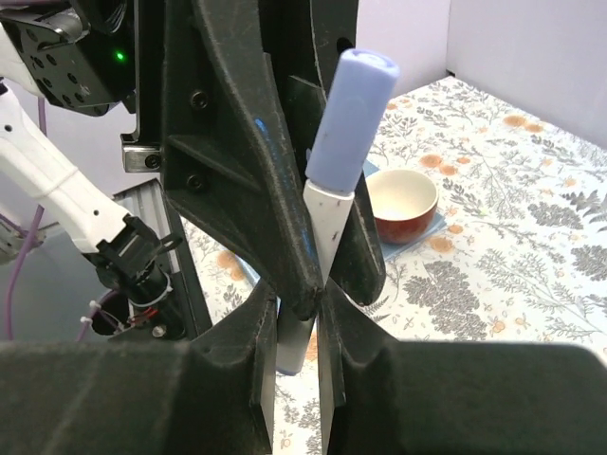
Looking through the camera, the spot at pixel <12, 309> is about 621 millimeters away.
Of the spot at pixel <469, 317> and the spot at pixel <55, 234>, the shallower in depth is the spot at pixel <469, 317>.
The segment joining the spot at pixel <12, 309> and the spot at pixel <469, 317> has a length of 715 millimeters.
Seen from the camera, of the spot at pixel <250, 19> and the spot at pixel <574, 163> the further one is the spot at pixel <574, 163>.
